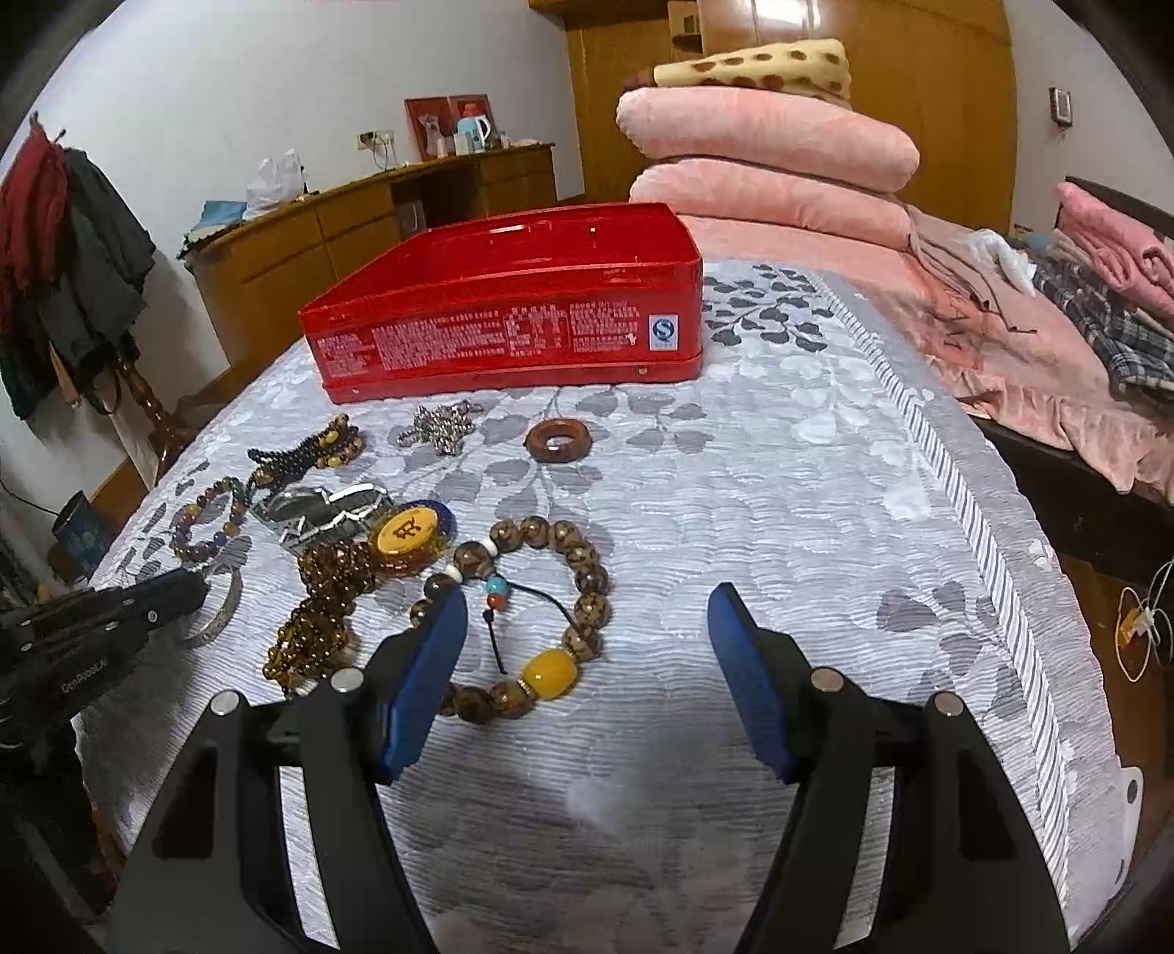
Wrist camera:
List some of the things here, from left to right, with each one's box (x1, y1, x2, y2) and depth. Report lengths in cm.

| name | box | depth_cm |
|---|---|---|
| wooden desk | [184, 144, 557, 386] | 108.9 |
| amber bead bracelet | [262, 540, 379, 696] | 12.6 |
| red box | [299, 204, 702, 403] | 20.9 |
| yellow round pendant | [373, 506, 439, 560] | 16.7 |
| amber bead bracelet | [409, 516, 610, 724] | 11.9 |
| brown wooden ring | [525, 418, 593, 464] | 19.9 |
| pink rolled blanket | [617, 86, 919, 193] | 60.0 |
| pink rolled blanket | [630, 158, 912, 251] | 76.4 |

